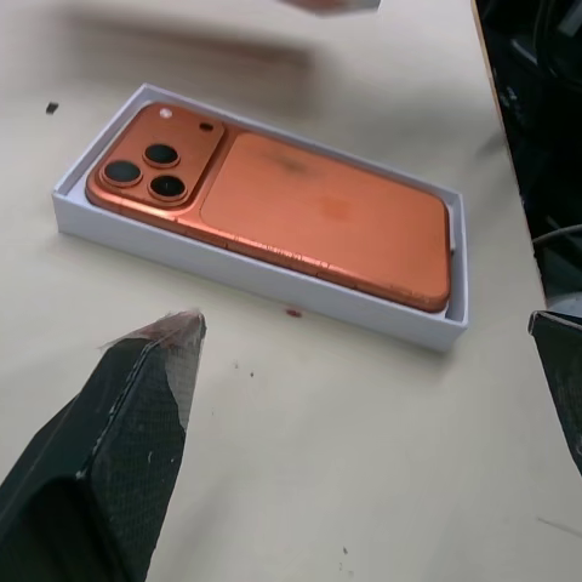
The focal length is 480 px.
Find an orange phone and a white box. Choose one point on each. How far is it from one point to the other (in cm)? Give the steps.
Orange phone: at (192, 175), depth ≈ 21.0 cm
White box: at (81, 218), depth ≈ 19.3 cm
Offset in the image plane ≈ 4.6 cm
Depth offset = 21.0 − 19.3 = 1.7 cm
Total distance = √(offset in the image plane² + depth offset²) = √(4.6² + 1.7²) = 4.9 cm
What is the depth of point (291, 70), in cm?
31.8
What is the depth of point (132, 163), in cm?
20.3
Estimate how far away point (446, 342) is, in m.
0.211
